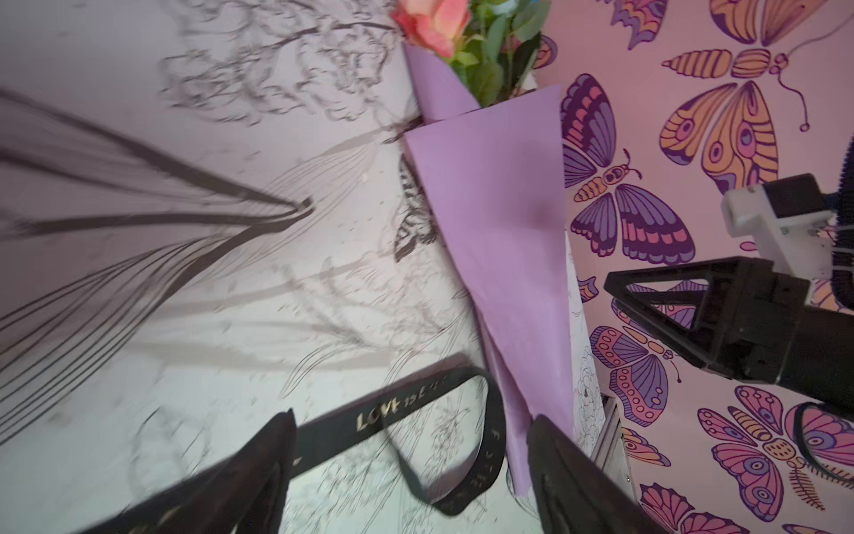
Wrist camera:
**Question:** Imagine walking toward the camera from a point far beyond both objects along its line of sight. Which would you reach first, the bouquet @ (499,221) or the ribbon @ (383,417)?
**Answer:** The bouquet

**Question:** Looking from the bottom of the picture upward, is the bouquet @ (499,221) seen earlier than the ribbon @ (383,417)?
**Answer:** No

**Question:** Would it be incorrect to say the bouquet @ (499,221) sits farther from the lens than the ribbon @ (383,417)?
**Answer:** No

